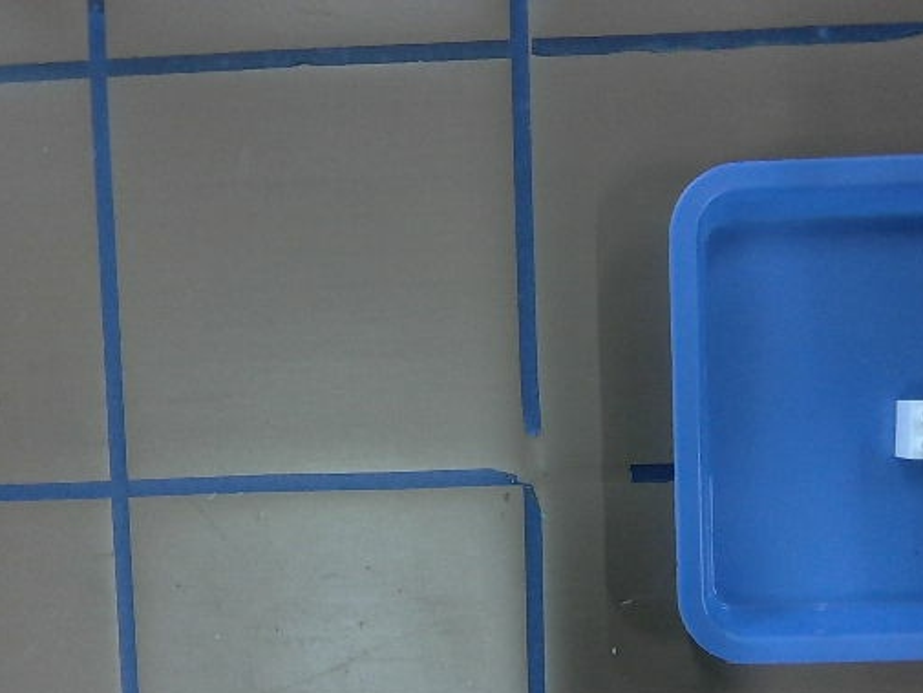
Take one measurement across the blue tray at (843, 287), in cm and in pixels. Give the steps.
True size ≈ 26.3 cm
Edge pixels: (872, 158), (882, 659)
Size in the image = √((882 − 872)² + (659 − 158)²) = 501 px
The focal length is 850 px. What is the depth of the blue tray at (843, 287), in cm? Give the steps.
Distance from the camera = focal length × true size / size in the image = 850 × 26.3 / 501 = 44.6 cm
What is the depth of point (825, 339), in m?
0.474
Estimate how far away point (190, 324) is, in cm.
48.8
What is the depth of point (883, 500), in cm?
47.8
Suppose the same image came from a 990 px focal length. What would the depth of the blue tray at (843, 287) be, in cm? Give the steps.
Distance from the camera = focal length × true size / size in the image = 990 × 26.3 / 501 = 52.0 cm
